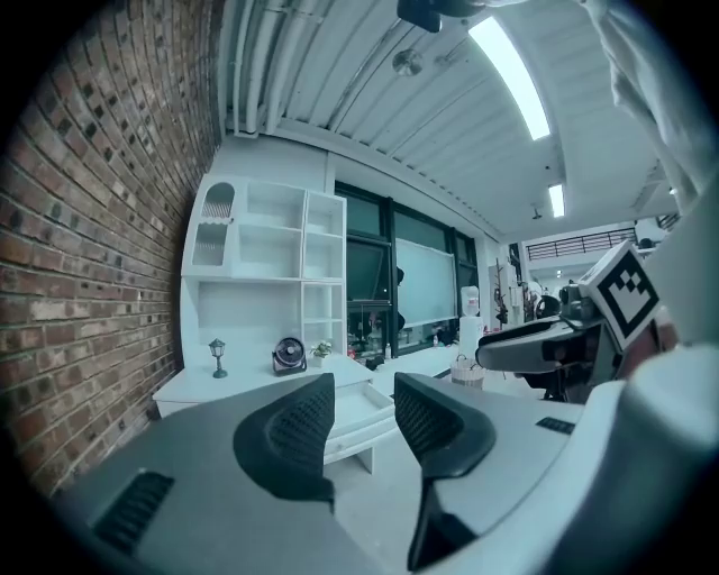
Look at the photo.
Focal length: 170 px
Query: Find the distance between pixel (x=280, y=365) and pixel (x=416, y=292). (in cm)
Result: 205.3 centimetres
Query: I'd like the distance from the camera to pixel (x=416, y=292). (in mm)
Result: 2402 millimetres
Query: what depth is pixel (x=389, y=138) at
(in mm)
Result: 1520 millimetres
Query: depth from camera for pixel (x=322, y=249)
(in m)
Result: 1.326 metres
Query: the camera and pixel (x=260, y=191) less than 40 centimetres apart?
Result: No
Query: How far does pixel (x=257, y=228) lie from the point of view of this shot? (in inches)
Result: 36.0 inches
